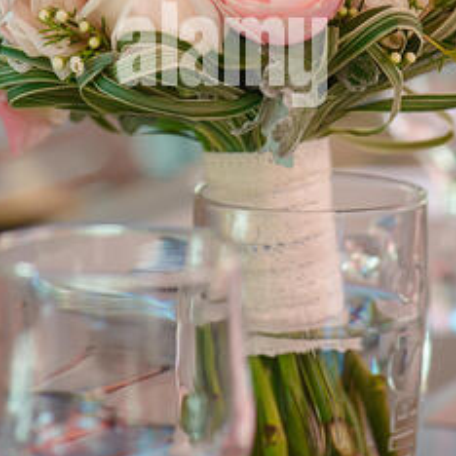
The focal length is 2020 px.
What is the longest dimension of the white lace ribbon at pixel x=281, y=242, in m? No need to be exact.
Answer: 0.08 m
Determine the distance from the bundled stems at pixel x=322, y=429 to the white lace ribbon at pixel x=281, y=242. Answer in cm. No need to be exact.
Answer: 8 cm
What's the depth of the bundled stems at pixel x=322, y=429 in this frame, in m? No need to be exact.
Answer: 0.83 m
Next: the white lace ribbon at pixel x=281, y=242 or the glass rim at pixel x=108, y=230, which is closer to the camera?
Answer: the glass rim
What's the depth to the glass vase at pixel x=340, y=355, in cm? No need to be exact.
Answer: 84 cm
